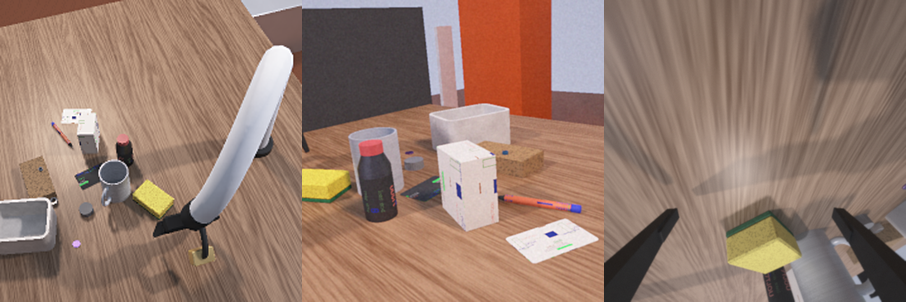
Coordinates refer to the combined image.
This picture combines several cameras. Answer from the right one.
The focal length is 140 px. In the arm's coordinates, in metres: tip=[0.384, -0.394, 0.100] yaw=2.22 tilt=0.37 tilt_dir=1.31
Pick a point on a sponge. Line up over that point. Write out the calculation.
Sponge: pixel (761, 244)
Where the gripper would land: (747, 181)
Offset right in the picture ≈ 0.005 m
Offset up in the picture ≈ -0.061 m
Picture right, in the arm's axes = (cos(yaw), sin(yaw)) = (cos(2.22), sin(2.22)) = (-0.605, 0.797)
Picture up, in the arm's axes = (-sin(yaw), cos(yaw)) = (-0.797, -0.605)
Move = offset right · picture right + offset up · picture up = 0.005 · (-0.605, 0.797) + (-0.061) · (-0.797, -0.605) = (0.046, 0.041) m
New position = tip + move = (0.384, -0.394) + (0.046, 0.041) = (0.430, -0.353) m
Distance to move = √(0.046² + 0.041²) = 0.062 m
Already lined up (within 0.02 m)? 0.062 ≥ 0.02, so no
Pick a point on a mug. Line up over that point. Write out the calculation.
Mug: pixel (825, 271)
Where the gripper would land: (747, 181)
Offset right in the picture ≈ 0.086 m
Offset up in the picture ≈ -0.139 m
Picture right, in the arm's axes = (cos(yaw), sin(yaw)) = (cos(2.22), sin(2.22)) = (-0.605, 0.797)
Picture up, in the arm's axes = (-sin(yaw), cos(yaw)) = (-0.797, -0.605)
Move = offset right · picture right + offset up · picture up = 0.086 · (-0.605, 0.797) + (-0.139) · (-0.797, -0.605) = (0.059, 0.153) m
New position = tip + move = (0.384, -0.394) + (0.059, 0.153) = (0.443, -0.241) m
Distance to move = √(0.059² + 0.153²) = 0.164 m
Already lined up (within 0.02 m)? 0.164 ≥ 0.02, so no
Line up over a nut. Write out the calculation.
Nut: pixel (877, 228)
Where the gripper would land: (747, 181)
Offset right in the picture ≈ 0.250 m
Offset up in the picture ≈ -0.198 m
Picture right, in the arm's axes = (cos(yaw), sin(yaw)) = (cos(2.22), sin(2.22)) = (-0.605, 0.797)
Picture up, in the arm's axes = (-sin(yaw), cos(yaw)) = (-0.797, -0.605)
Move = offset right · picture right + offset up · picture up = 0.250 · (-0.605, 0.797) + (-0.198) · (-0.797, -0.605) = (0.007, 0.319) m
New position = tip + move = (0.384, -0.394) + (0.007, 0.319) = (0.391, -0.075) m
Distance to move = √(0.007² + 0.319²) = 0.319 m
Already lined up (within 0.02 m)? 0.319 ≥ 0.02, so no
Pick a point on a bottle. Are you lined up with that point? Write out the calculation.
Bottle: pixel (778, 286)
Where the gripper would land: (747, 181)
Offset right in the picture ≈ 0.036 m
Offset up in the picture ≈ -0.235 m
Picture right, in the arm's axes = (cos(yaw), sin(yaw)) = (cos(2.22), sin(2.22)) = (-0.605, 0.797)
Picture up, in the arm's axes = (-sin(yaw), cos(yaw)) = (-0.797, -0.605)
Move = offset right · picture right + offset up · picture up = 0.036 · (-0.605, 0.797) + (-0.235) · (-0.797, -0.605) = (0.166, 0.171) m
New position = tip + move = (0.384, -0.394) + (0.166, 0.171) = (0.550, -0.223) m
Distance to move = √(0.166² + 0.171²) = 0.238 m
Lined up (within 0.02 m)? 0.238 ≥ 0.02, so no
